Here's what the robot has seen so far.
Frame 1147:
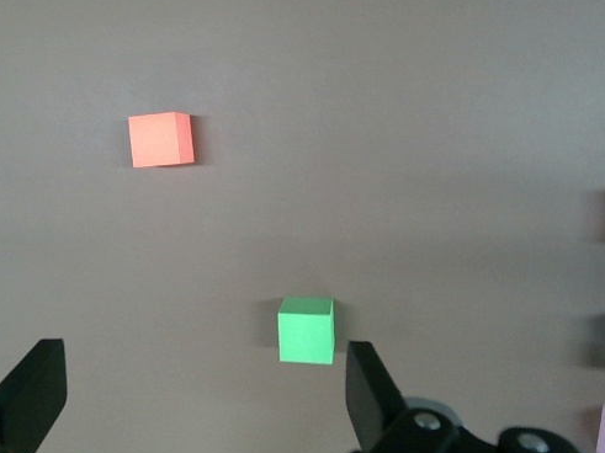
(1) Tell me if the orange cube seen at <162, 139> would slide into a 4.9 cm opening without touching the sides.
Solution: no
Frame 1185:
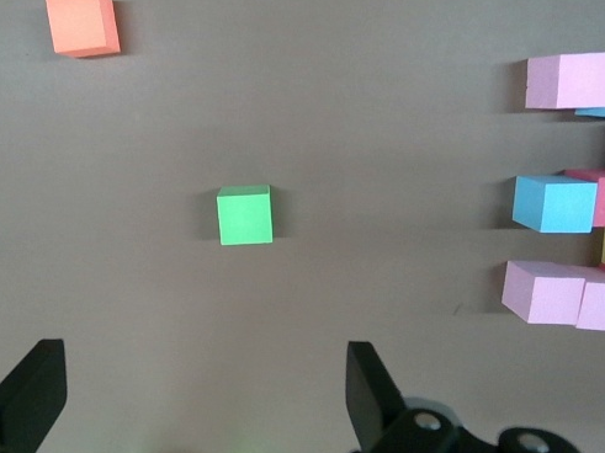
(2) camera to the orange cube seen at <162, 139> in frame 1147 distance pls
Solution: about 57.1 cm
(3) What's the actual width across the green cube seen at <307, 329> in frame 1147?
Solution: about 6.6 cm
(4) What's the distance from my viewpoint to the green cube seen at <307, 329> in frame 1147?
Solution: about 55.8 cm
